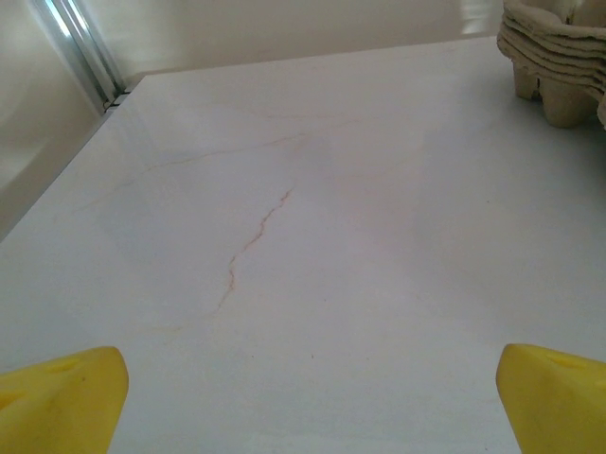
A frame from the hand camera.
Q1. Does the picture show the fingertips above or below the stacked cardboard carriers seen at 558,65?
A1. below

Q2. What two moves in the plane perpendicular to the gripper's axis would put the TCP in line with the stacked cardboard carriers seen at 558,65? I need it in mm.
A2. right: 147, up: 63

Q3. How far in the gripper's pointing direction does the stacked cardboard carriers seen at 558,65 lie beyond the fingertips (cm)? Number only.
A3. 16.8

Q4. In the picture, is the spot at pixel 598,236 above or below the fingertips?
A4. above

